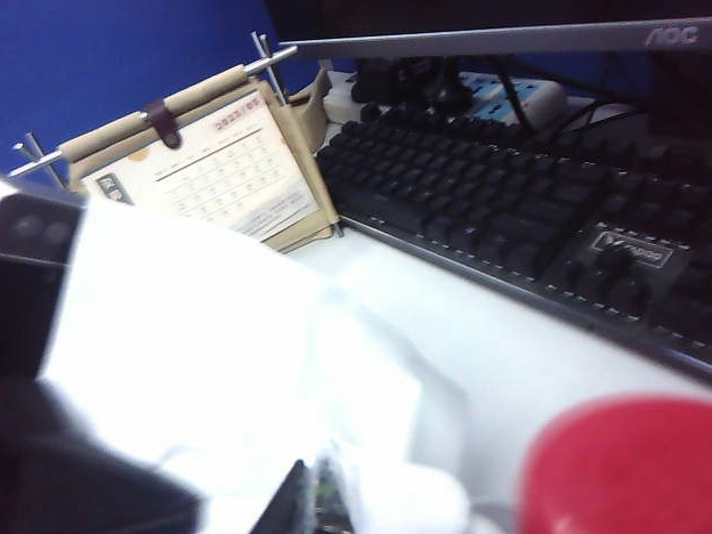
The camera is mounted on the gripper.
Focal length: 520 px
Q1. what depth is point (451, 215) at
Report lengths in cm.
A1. Somewhere near 37.8 centimeters.

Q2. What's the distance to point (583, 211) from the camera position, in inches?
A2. Roughly 13.0 inches from the viewpoint.

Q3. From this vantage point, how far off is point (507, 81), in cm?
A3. It's 41.8 centimeters away.

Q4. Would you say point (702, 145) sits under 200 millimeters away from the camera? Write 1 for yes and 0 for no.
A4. 0

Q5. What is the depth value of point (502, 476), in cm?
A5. It's roughly 27.0 centimeters from the lens.

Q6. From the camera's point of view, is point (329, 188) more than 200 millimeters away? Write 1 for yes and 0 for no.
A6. 1

